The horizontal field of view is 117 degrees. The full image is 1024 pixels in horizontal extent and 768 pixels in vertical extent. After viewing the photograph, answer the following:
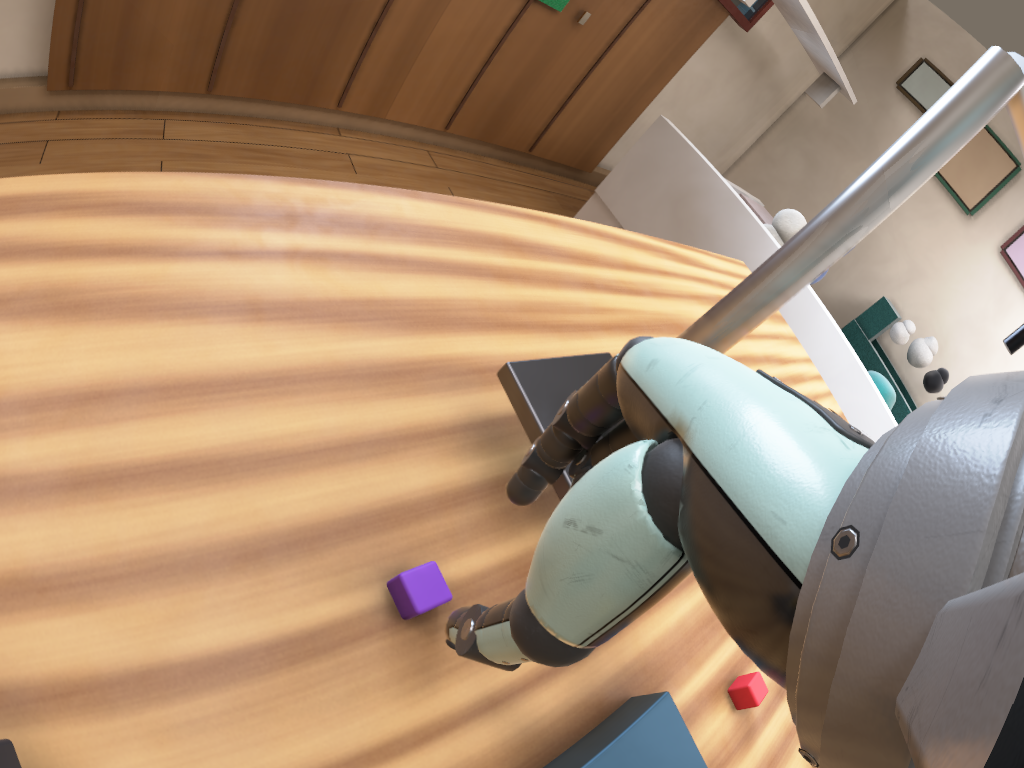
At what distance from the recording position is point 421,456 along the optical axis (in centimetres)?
26.4

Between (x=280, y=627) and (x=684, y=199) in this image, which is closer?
(x=280, y=627)

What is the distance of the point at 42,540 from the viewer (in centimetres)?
13.2

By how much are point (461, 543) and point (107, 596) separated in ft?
0.564

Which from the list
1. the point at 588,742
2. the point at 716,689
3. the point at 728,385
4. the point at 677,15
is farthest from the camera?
the point at 677,15

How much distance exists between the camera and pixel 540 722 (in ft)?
0.687

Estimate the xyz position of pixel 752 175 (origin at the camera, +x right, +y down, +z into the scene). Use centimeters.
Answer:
(179.8, -155.9, 322.3)

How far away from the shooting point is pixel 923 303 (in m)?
2.441

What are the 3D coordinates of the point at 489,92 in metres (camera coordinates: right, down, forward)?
(-0.094, -1.223, 1.855)

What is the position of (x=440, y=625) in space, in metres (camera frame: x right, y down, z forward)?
(-0.034, 0.114, 0.216)

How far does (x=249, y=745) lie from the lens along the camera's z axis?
0.140 meters

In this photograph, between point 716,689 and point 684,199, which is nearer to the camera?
point 716,689

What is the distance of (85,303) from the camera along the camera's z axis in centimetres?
19.1

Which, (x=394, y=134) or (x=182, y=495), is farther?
(x=394, y=134)

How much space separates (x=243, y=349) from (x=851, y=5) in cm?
384.4

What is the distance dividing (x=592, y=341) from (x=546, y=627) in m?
0.338

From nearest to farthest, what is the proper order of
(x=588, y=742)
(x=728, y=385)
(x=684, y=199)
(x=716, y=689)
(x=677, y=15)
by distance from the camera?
1. (x=728, y=385)
2. (x=588, y=742)
3. (x=716, y=689)
4. (x=684, y=199)
5. (x=677, y=15)

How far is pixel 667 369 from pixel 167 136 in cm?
178.6

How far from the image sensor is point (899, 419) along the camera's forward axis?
2233mm

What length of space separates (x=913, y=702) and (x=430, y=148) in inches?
89.85

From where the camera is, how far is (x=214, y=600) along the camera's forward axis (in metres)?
0.166

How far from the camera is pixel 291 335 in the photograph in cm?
25.9

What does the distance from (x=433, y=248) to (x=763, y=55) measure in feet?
10.377
